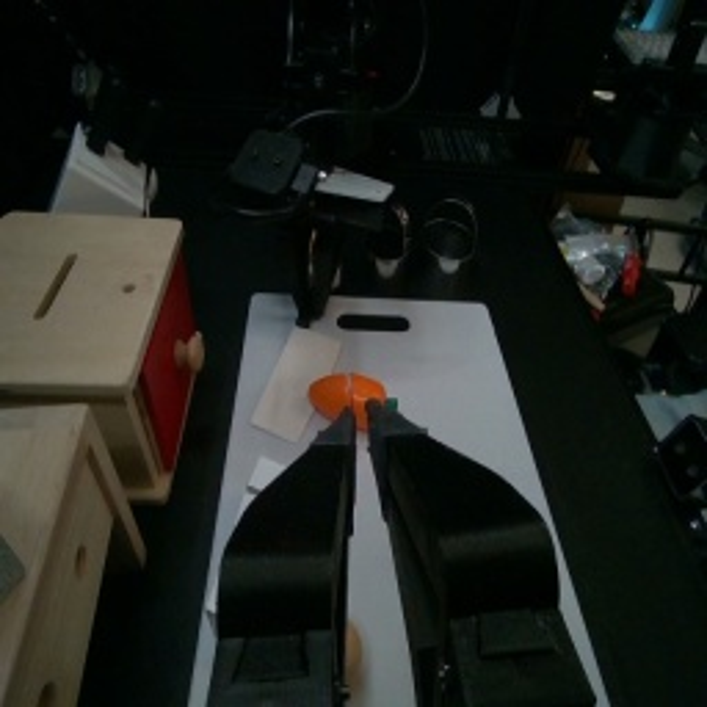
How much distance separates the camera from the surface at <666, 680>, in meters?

That's 0.286 m.

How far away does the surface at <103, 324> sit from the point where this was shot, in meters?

Maybe 0.284 m.

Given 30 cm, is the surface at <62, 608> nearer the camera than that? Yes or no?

yes

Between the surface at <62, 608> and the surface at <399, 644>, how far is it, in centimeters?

Around 19.5 cm, point to point.

